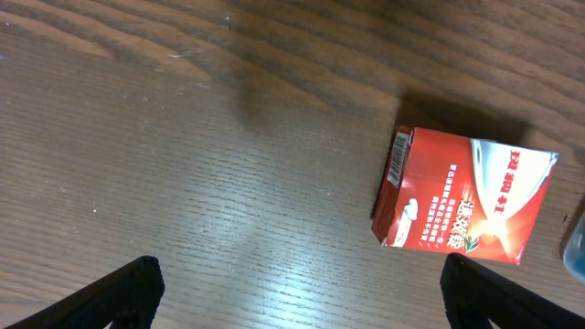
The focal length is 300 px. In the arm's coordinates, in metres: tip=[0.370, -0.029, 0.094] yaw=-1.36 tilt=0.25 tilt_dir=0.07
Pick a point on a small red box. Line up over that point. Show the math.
Small red box: pixel (466, 184)
Going straight down, the gripper lands at: (288, 182)
Error right in the picture ≈ 0.098 m
Error up in the picture ≈ 0.010 m
Picture right, in the arm's axes = (cos(yaw), sin(yaw)) = (cos(-1.36), sin(-1.36)) = (0.209, -0.978)
Picture up, in the arm's axes = (-sin(yaw), cos(yaw)) = (0.978, 0.209)
Move = error right * picture right + error up * picture up = 0.098 * (0.209, -0.978) + 0.010 * (0.978, 0.209) = (0.030, -0.094) m
Target = tip + move = (0.370, -0.029) + (0.030, -0.094) = (0.400, -0.123) m
Distance to move = sqrt(0.030^2 + (-0.094)^2) = 0.099 m
Lined up already (within 0.02 m)? 0.099 >= 0.02, so no
